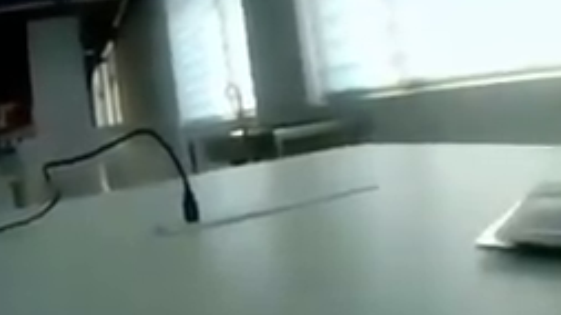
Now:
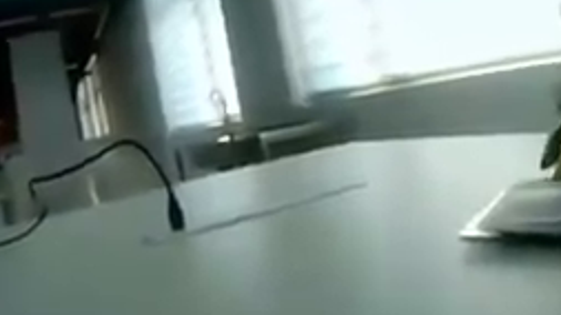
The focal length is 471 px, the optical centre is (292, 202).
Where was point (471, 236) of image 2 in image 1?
[487, 244]
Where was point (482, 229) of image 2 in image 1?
[498, 238]
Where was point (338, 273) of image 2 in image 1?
[351, 274]
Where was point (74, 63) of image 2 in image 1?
[91, 49]
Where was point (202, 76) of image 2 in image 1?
[219, 69]
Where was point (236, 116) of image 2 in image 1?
[251, 111]
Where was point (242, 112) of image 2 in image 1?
[258, 107]
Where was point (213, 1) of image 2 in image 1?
out of view
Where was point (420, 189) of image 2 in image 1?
[434, 194]
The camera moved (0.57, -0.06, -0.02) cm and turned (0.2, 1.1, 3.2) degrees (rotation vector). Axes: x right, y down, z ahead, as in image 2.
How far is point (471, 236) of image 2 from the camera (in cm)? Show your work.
Match in image 1: (487, 244)
Lens distortion: too large to triangulate
Estimated depth ≈ 32.0 cm
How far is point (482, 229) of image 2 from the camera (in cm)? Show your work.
Match in image 1: (498, 238)
Lens distortion: too large to triangulate
Estimated depth ≈ 32.0 cm
